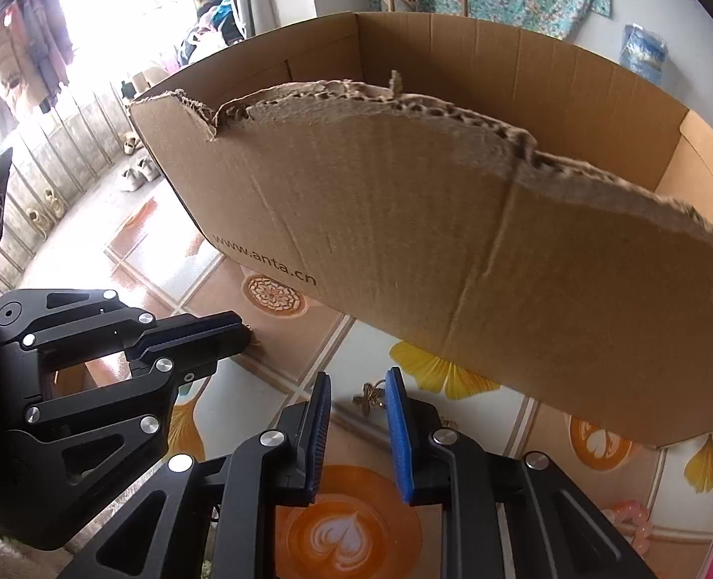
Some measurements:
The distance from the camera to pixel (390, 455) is 4.4 inches.
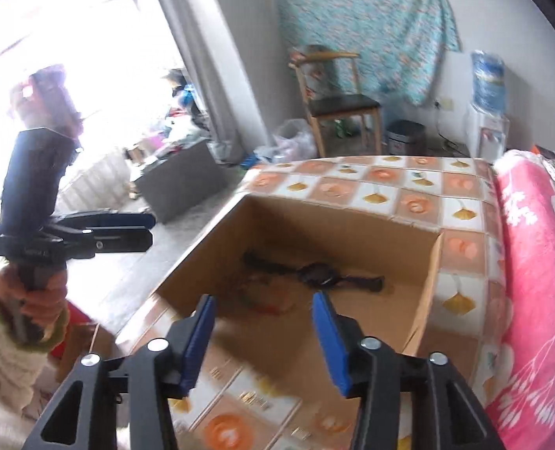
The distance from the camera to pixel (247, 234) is 16.4 inches.
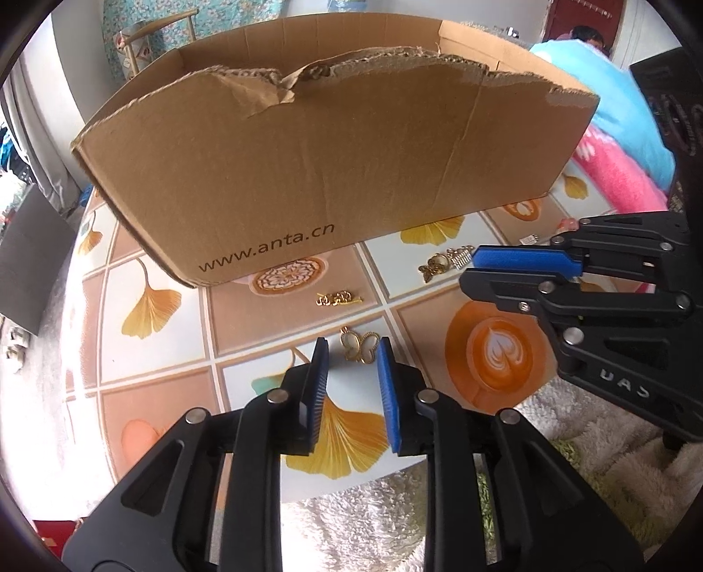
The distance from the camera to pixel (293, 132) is 3.3 inches.
